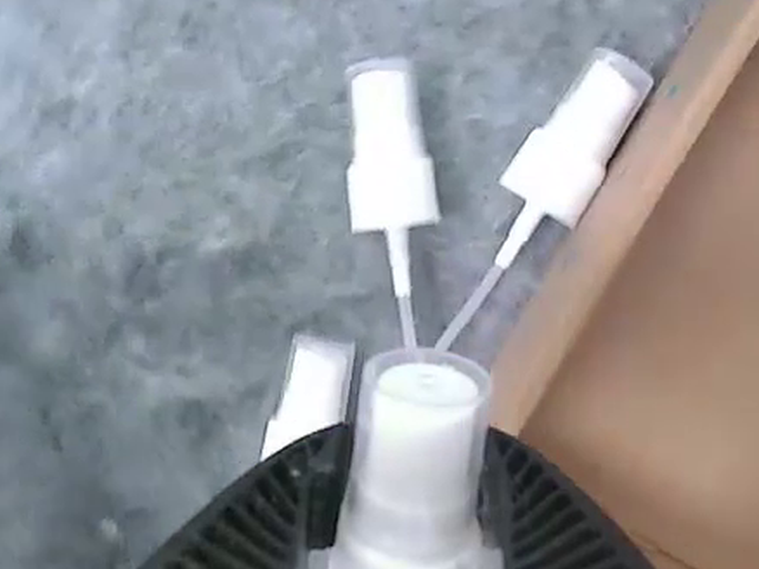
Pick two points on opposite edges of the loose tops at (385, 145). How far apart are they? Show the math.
True span ~ 7.1 cm
Edges: (375, 59), (405, 300)
Apparent span = sqrt((405 - 375)**2 + (300 - 59)**2) = 243 px
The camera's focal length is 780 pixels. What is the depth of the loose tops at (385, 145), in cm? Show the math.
Depth = focal length * true span / apparent span = 780 * 7.1 / 243 = 22.8 cm
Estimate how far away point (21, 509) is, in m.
0.24
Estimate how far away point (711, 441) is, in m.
0.24
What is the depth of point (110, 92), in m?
0.23
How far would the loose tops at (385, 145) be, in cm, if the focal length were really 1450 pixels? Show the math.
Depth = focal length * true span / apparent span = 1450 * 7.1 / 243 = 42.4 cm
